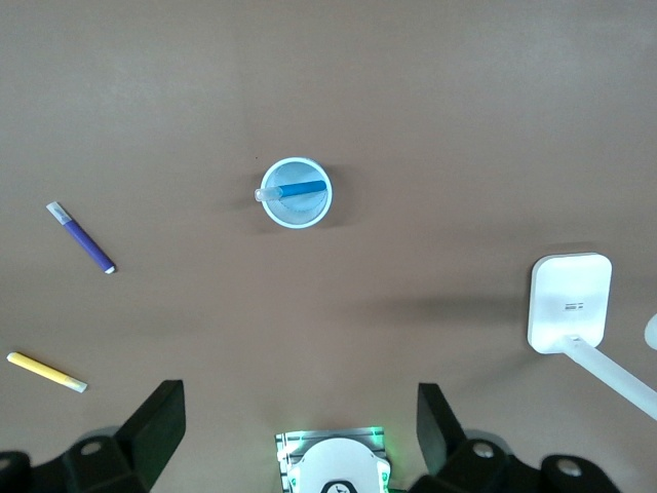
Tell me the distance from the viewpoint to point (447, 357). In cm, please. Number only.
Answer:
67.7
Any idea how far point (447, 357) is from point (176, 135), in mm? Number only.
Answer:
559
